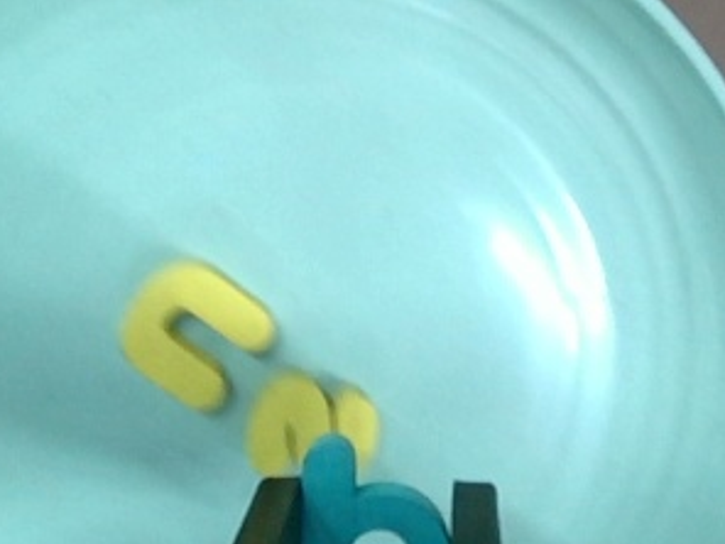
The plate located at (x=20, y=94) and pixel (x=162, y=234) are 0.035 metres apart.
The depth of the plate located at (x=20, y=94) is 0.171 metres.
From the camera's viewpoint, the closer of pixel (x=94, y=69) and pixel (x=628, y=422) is pixel (x=94, y=69).
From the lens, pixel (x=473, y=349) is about 0.198 metres away.
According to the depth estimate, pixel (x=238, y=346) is 0.190 metres from the camera.
